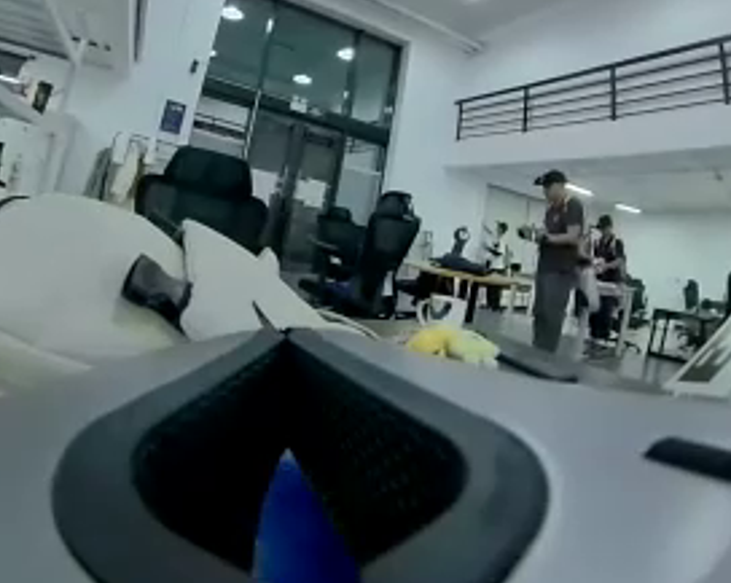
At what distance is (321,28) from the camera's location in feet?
19.191

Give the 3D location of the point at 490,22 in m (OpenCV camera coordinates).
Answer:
(2.676, -4.916, 6.655)

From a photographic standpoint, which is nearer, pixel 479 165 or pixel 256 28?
pixel 256 28

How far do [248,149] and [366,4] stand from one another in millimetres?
3369

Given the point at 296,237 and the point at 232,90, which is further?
the point at 296,237

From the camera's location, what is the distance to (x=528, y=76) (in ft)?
19.695

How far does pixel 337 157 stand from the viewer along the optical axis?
6.562 metres

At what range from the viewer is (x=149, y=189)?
132.1cm

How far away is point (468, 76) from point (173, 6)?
556.1cm

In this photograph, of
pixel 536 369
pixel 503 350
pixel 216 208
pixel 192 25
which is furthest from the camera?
pixel 192 25

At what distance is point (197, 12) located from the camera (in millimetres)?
4472

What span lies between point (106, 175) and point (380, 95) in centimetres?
486.1

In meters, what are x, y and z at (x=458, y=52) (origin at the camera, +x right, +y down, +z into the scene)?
(2.008, -4.467, 6.995)

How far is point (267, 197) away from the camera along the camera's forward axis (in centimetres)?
609.0

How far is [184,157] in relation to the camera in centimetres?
136.4

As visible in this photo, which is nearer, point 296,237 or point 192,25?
point 192,25

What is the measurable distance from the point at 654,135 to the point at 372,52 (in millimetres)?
4736

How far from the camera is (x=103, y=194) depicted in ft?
15.057

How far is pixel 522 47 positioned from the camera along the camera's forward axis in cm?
609.1

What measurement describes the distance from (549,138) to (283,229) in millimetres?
4338

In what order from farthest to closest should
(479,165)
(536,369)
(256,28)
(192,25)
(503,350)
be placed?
(479,165), (256,28), (192,25), (503,350), (536,369)

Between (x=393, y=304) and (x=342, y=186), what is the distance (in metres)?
4.472

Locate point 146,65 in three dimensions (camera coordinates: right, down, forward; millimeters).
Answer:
(-2981, -2936, 4365)
